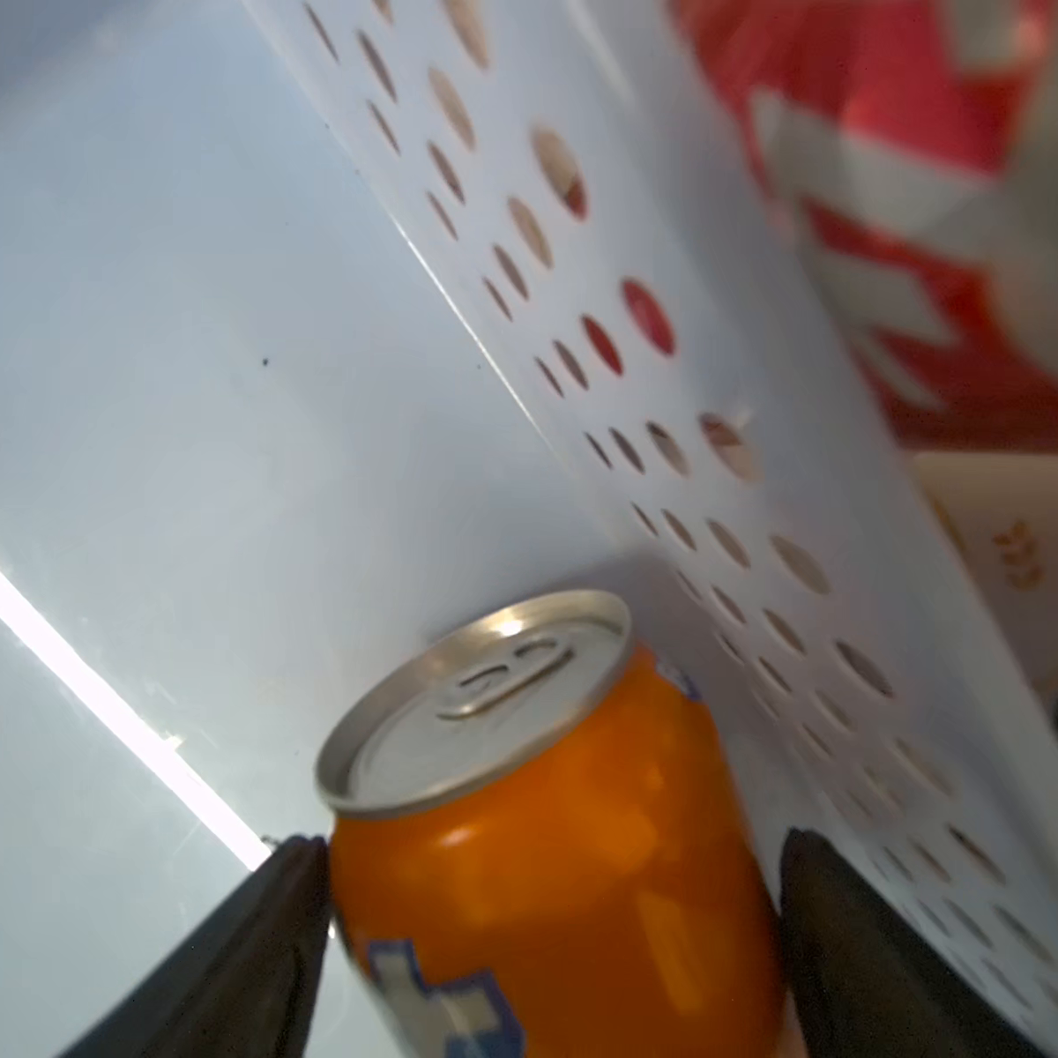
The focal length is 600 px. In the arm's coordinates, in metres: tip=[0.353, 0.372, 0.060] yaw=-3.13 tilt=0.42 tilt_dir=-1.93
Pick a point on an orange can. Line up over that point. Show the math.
Orange can: at (536, 788)
Going straight down, the gripper lands at: (559, 865)
Gap right in the image ~ -0.007 m
Gap up in the image ~ 0.023 m
Image right, in the arm's axes = (cos(yaw), sin(yaw)) = (cos(-3.13), sin(-3.13)) = (-1.000, -0.012)
Image up, in the arm's axes = (-sin(yaw), cos(yaw)) = (0.012, -1.000)
Move = gap right * image right + gap up * image up = -0.007 * (-1.000, -0.012) + 0.023 * (0.012, -1.000) = (0.007, -0.023) m
New position = tip + move = (0.353, 0.372) + (0.007, -0.023) = (0.360, 0.349) m
Length of the move = sqrt(0.007**2 + (-0.023)**2) = 0.024 m
Lined up before moving (within 0.02 m)? 0.024 >= 0.02, so no
